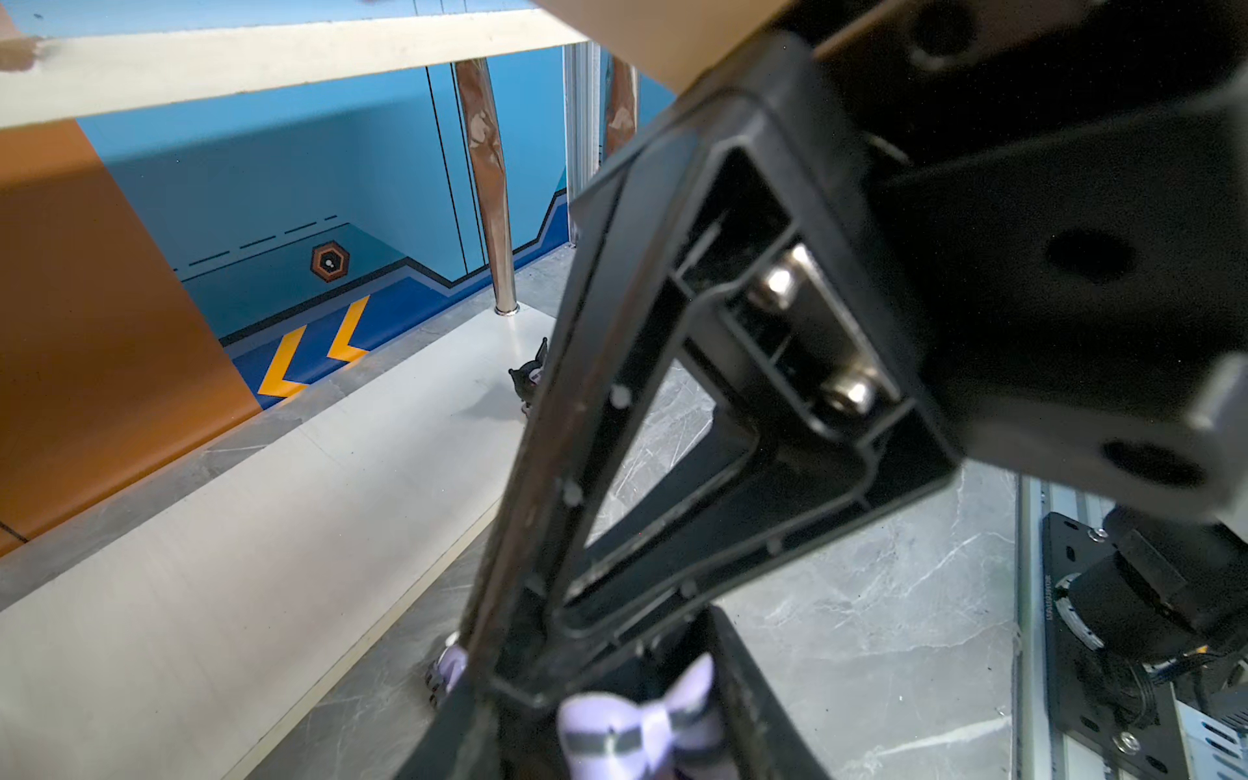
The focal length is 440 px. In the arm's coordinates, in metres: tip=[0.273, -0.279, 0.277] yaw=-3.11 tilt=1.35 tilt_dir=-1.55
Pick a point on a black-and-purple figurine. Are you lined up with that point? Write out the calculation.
Black-and-purple figurine: at (639, 733)
Where the gripper would land if lowered vertically: (604, 634)
Error right in the image ≈ 0.004 m
Error up in the image ≈ -0.023 m
Image right, in the arm's axes = (cos(yaw), sin(yaw)) = (cos(-3.11), sin(-3.11)) = (-1.000, -0.032)
Image up, in the arm's axes = (-sin(yaw), cos(yaw)) = (0.032, -1.000)
Move = error right · image right + error up · image up = 0.004 · (-1.000, -0.032) + (-0.023) · (0.032, -1.000) = (-0.005, 0.023) m
Goal = tip + move = (0.273, -0.279) + (-0.005, 0.023) = (0.268, -0.256) m
Length of the move = √((-0.005)² + 0.023²) = 0.024 m
Lined up (within 0.02 m)? 0.024 ≥ 0.02, so no
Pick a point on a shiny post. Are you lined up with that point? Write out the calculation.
Shiny post: at (489, 190)
Where the gripper would land if lowered vertically: (604, 634)
Error right in the image ≈ -0.115 m
Error up in the image ≈ 0.427 m
Image right, in the arm's axes = (cos(yaw), sin(yaw)) = (cos(-3.11), sin(-3.11)) = (-1.000, -0.032)
Image up, in the arm's axes = (-sin(yaw), cos(yaw)) = (0.032, -1.000)
Move = error right · image right + error up · image up = -0.115 · (-1.000, -0.032) + 0.427 · (0.032, -1.000) = (0.129, -0.423) m
Goal = tip + move = (0.273, -0.279) + (0.129, -0.423) = (0.402, -0.702) m
Length of the move = √(0.129² + (-0.423)²) = 0.442 m
Lined up (within 0.02 m)? 0.442 ≥ 0.02, so no
